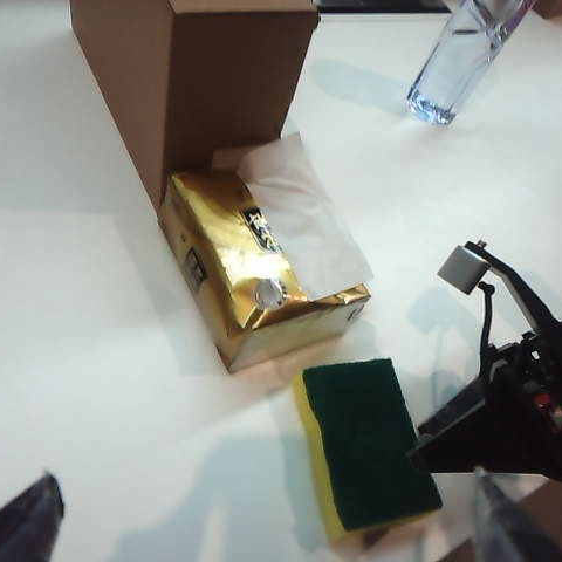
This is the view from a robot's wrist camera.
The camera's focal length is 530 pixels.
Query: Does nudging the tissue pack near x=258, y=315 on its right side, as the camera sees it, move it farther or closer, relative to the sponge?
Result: farther
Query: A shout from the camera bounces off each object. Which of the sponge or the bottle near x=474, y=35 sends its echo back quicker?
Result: the sponge
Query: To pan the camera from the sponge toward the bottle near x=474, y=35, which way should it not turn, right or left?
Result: left
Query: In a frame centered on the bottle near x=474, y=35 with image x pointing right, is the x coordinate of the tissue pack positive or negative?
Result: negative
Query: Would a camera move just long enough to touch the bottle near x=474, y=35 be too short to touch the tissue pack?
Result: no
